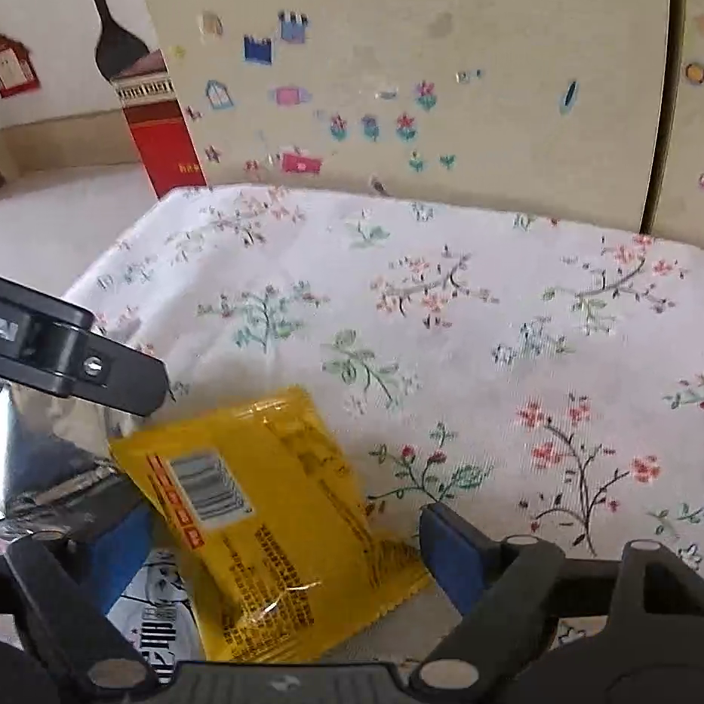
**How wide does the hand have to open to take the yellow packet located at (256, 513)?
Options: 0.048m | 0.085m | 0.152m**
0.048m

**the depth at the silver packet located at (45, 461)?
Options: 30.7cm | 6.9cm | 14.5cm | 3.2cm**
14.5cm

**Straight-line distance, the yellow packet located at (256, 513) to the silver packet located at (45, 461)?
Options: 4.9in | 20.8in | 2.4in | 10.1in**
2.4in

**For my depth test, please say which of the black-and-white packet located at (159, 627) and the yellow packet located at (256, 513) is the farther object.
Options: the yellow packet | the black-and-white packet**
the black-and-white packet

